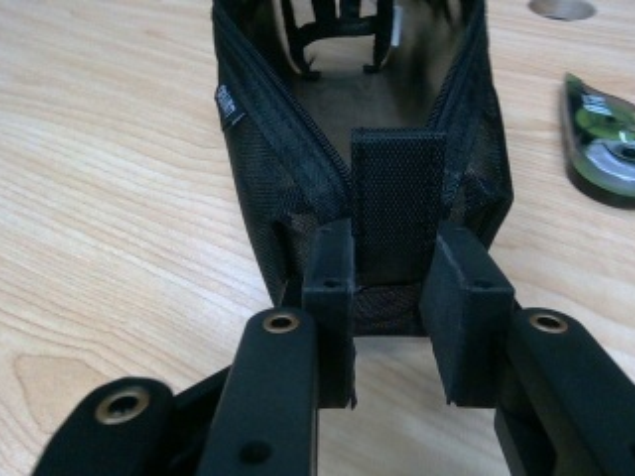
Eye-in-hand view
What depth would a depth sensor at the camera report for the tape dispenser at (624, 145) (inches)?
~7.5 in
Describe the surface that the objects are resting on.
They are resting on a light, wood-grain tabletop.
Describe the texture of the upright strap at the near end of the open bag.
The strap has a coarse woven texture, like nylon webbing.
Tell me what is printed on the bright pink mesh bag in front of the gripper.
The mesh bag in front of the gripper is black or very dark, not bright pink.
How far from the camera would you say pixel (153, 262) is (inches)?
~7.4 in
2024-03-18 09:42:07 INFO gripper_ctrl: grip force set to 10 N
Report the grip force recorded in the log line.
The log line records a grip force of 10 N.
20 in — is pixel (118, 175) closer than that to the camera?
Yes
